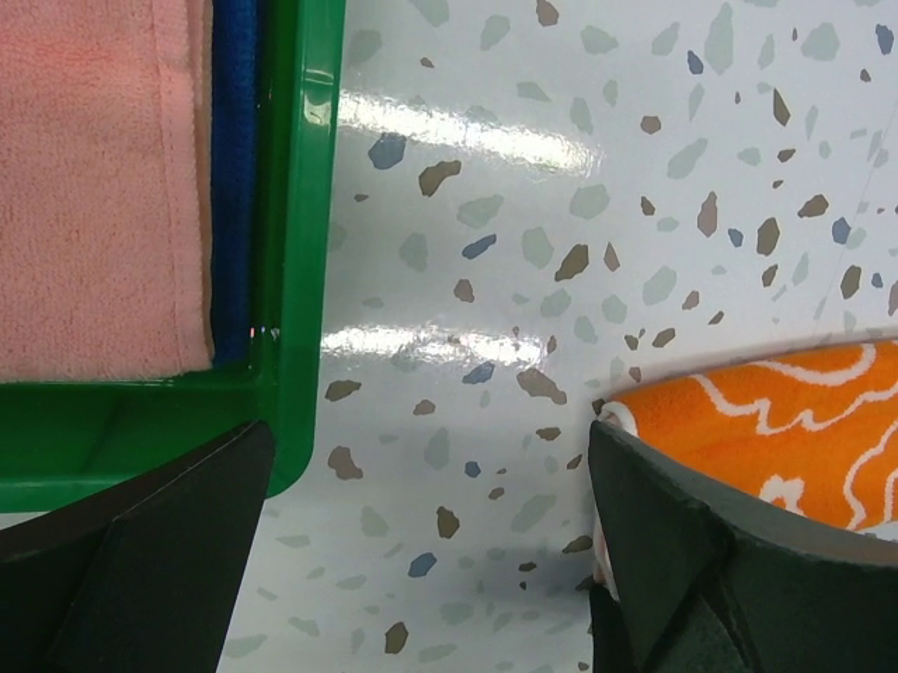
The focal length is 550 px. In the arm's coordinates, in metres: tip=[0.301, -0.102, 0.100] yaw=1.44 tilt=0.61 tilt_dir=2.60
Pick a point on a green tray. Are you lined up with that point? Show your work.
Green tray: at (73, 438)
Going straight down, the gripper lands at: (377, 340)
Gap right in the image ~ -0.101 m
Gap up in the image ~ -0.012 m
Image right, in the arm's axes = (cos(yaw), sin(yaw)) = (cos(1.44), sin(1.44)) = (0.130, 0.991)
Image up, in the arm's axes = (-sin(yaw), cos(yaw)) = (-0.991, 0.130)
Move = gap right * image right + gap up * image up = -0.101 * (0.130, 0.991) + (-0.012) * (-0.991, 0.130) = (-0.001, -0.102) m
Goal = tip + move = (0.301, -0.102) + (-0.001, -0.102) = (0.300, -0.204) m
Distance to move = sqrt((-0.001)**2 + (-0.102)**2) = 0.102 m
Lined up (within 0.02 m)? 0.102 >= 0.02, so no
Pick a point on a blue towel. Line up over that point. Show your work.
Blue towel: at (229, 181)
Going straight down, the gripper lands at: (377, 340)
Gap right in the image ~ -0.049 m
Gap up in the image ~ 0.064 m
Image right, in the arm's axes = (cos(yaw), sin(yaw)) = (cos(1.44), sin(1.44)) = (0.130, 0.991)
Image up, in the arm's axes = (-sin(yaw), cos(yaw)) = (-0.991, 0.130)
Move = gap right * image right + gap up * image up = -0.049 * (0.130, 0.991) + 0.064 * (-0.991, 0.130) = (-0.070, -0.040) m
Goal = tip + move = (0.301, -0.102) + (-0.070, -0.040) = (0.231, -0.142) m
Distance to move = sqrt((-0.070)**2 + (-0.040)**2) = 0.081 m
Lined up to begin with (within 0.02 m)? 0.081 >= 0.02, so no
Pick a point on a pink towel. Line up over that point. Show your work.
Pink towel: at (104, 80)
Going straight down, the gripper lands at: (377, 340)
Gap right in the image ~ -0.073 m
Gap up in the image ~ 0.087 m
Image right, in the arm's axes = (cos(yaw), sin(yaw)) = (cos(1.44), sin(1.44)) = (0.130, 0.991)
Image up, in the arm's axes = (-sin(yaw), cos(yaw)) = (-0.991, 0.130)
Move = gap right * image right + gap up * image up = -0.073 * (0.130, 0.991) + 0.087 * (-0.991, 0.130) = (-0.096, -0.061) m
Goal = tip + move = (0.301, -0.102) + (-0.096, -0.061) = (0.205, -0.163) m
Distance to move = sqrt((-0.096)**2 + (-0.061)**2) = 0.114 m
Lined up to begin with (within 0.02 m)? 0.114 >= 0.02, so no
